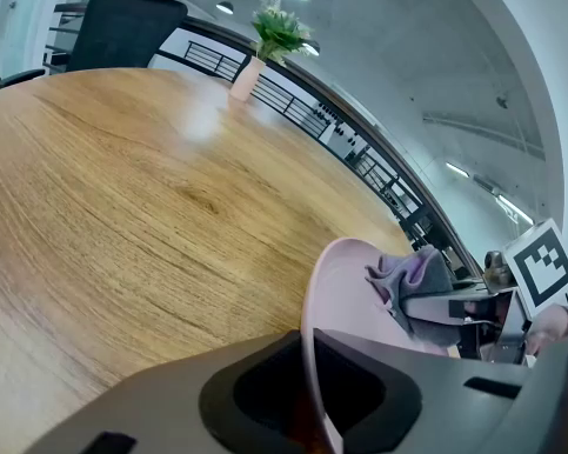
For this image, is the camera closer to the plate at (x=351, y=292) or not, when compared with the point at (x=206, y=333)? Answer yes or no.
Answer:
no
Of the two, the cloth at (x=405, y=276) and the point at (x=412, y=318), which is closest to the camera?
Answer:
point at (x=412, y=318)
Pick the farther one: the point at (x=234, y=240) or the point at (x=155, y=306).
Answer:
point at (x=234, y=240)
Can you estimate how far the cloth at (x=405, y=276) is from the plate at (x=351, y=292)? (Unit: cm) Round it. Number only.
Answer:
9
Depth of the point at (x=460, y=207) from the viewer? (Unit: cm) Round it. Number only.
Answer:
393
